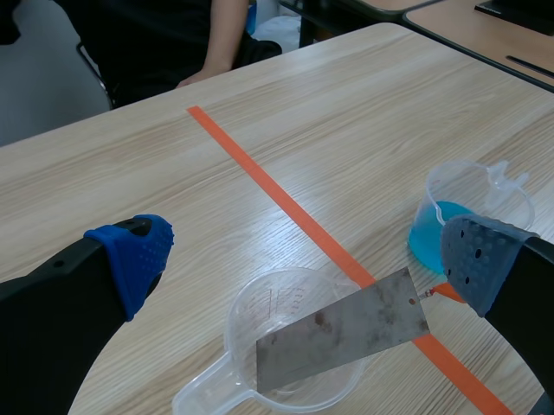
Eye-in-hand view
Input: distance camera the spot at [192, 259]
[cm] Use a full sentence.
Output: The camera is separated from the spot at [192, 259] by 35.4 centimeters.
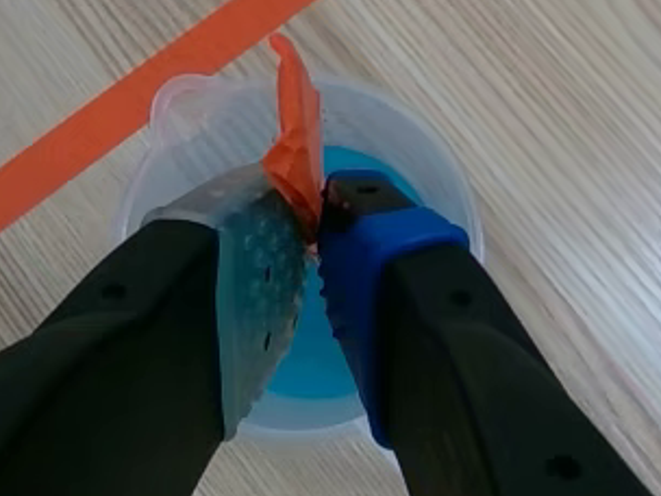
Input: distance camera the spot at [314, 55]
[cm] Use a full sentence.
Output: The camera is separated from the spot at [314, 55] by 31.3 centimeters.
